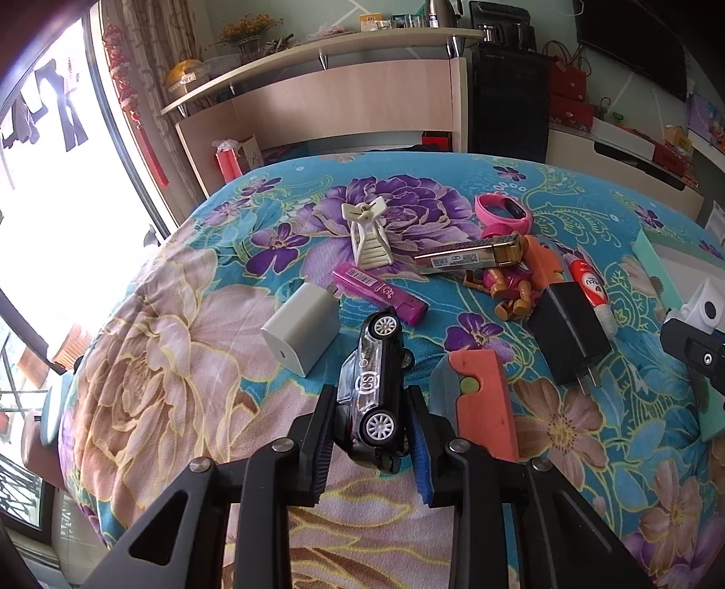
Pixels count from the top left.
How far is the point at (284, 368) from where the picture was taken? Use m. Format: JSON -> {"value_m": 0.176}
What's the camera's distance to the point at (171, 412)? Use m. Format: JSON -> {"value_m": 0.161}
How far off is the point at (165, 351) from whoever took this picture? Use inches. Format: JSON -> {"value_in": 7.6}
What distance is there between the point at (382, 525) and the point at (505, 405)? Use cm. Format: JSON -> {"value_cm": 8.5}
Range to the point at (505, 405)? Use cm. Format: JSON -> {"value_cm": 12.1}
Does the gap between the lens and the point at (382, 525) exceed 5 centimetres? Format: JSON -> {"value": true}
